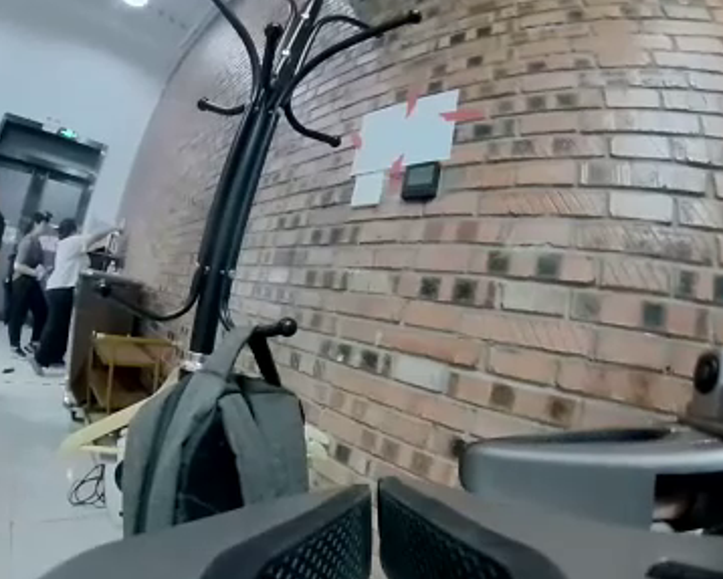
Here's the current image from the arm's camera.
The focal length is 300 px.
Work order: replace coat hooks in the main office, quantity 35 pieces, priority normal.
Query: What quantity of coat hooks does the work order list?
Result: 35 pieces
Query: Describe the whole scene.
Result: A black coat rack with curved hooks stands by a brick-patterned wall, with a grey backpack hanging low on it. White sheets are stuck to the wall with red tape next to a small dark device. On the left, people stand near a cabinet and a dark-framed doorway, and the dark gripper shows at the bottom.
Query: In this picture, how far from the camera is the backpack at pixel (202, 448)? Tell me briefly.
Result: Depth: 22.3 cm.
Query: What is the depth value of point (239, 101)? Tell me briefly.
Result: It's about 155.6 cm away.
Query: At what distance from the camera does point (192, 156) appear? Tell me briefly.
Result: 182.2 cm or so.
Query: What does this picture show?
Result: A grey backpack hangs on a black coat rack beside a brick-patterned wall, with people standing in the background on the left.
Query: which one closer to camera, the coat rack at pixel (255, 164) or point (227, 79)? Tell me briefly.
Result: The coat rack at pixel (255, 164), by the look of it.
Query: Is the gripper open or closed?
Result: Closed, or very nearly so.
